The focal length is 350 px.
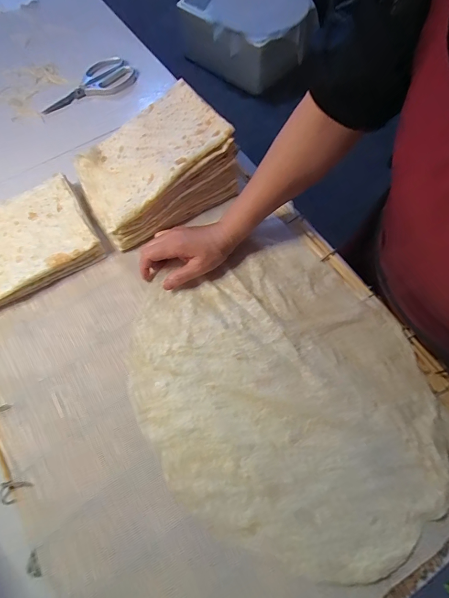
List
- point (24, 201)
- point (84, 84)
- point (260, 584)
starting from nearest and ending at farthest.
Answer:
point (260, 584) → point (24, 201) → point (84, 84)

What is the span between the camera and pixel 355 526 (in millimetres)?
406

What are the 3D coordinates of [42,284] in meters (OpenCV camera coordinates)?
(-0.276, -0.023, 0.516)

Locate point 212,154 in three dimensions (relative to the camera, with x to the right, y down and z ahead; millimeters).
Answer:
(-19, -211, 502)

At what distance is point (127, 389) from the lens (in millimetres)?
461

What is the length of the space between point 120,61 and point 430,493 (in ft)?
2.964

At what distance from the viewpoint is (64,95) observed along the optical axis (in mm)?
699

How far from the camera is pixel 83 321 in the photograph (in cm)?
49.9

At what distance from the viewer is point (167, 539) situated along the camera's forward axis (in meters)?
0.393

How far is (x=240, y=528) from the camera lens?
15.78 inches

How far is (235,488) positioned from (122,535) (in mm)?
135

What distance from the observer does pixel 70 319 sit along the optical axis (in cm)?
50.0

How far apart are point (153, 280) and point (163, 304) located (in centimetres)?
4.2

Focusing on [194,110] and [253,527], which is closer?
[253,527]

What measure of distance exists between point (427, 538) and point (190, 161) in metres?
0.542

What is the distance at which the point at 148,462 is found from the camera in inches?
16.82

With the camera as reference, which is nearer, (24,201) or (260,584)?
(260,584)

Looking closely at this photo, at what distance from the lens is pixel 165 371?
1.539ft

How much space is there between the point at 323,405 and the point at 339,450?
0.053 m

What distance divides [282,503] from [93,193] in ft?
1.687

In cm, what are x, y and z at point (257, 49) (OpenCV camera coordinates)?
(20.2, -157.8, 217.4)

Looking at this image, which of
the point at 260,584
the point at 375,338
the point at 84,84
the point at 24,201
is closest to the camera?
the point at 260,584
